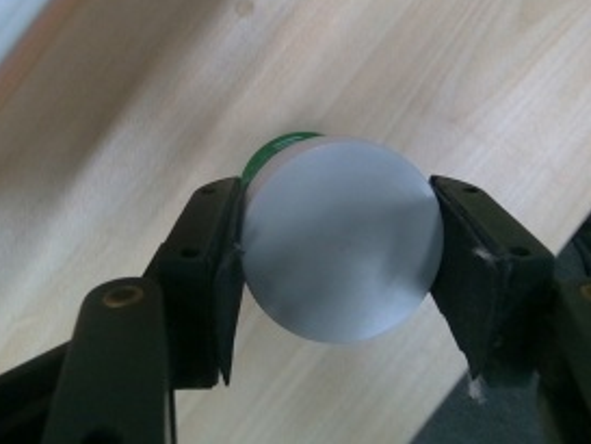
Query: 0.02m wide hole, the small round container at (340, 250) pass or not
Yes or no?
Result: No
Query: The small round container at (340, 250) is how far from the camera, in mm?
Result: 90mm
